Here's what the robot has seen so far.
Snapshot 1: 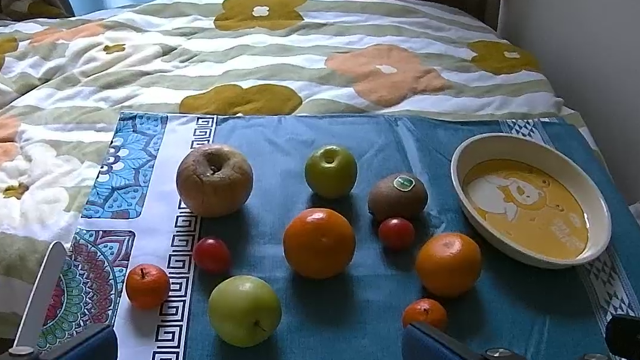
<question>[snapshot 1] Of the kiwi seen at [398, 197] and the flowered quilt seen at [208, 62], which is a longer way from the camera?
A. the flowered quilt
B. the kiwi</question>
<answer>A. the flowered quilt</answer>
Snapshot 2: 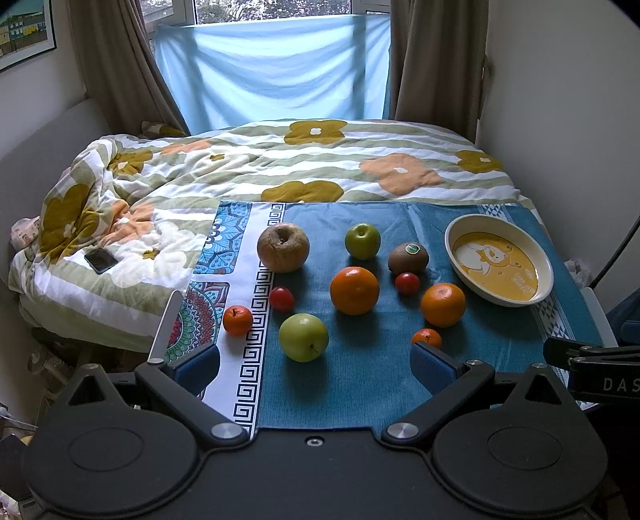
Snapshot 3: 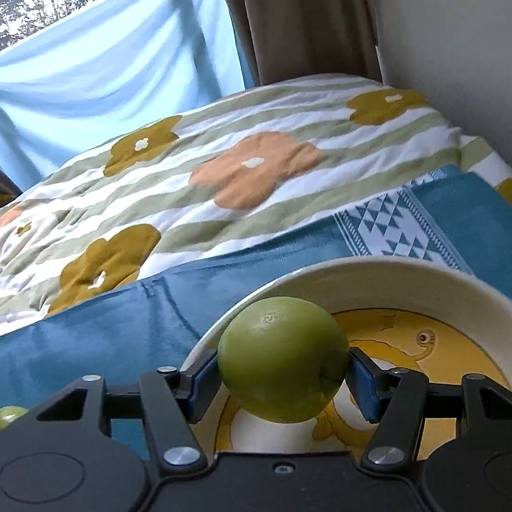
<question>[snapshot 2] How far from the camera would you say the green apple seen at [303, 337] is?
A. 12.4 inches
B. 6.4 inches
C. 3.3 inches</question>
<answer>A. 12.4 inches</answer>
